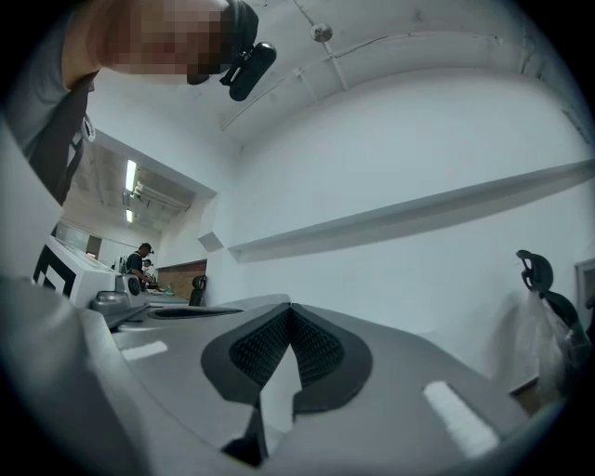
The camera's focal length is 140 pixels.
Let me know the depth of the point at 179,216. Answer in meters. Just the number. 3.169
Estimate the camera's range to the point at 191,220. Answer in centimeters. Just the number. 245.8
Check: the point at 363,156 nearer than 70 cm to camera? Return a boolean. false
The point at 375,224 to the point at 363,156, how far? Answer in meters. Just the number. 0.490
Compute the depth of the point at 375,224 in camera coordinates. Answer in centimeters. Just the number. 86.9
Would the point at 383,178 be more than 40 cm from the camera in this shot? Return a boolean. true
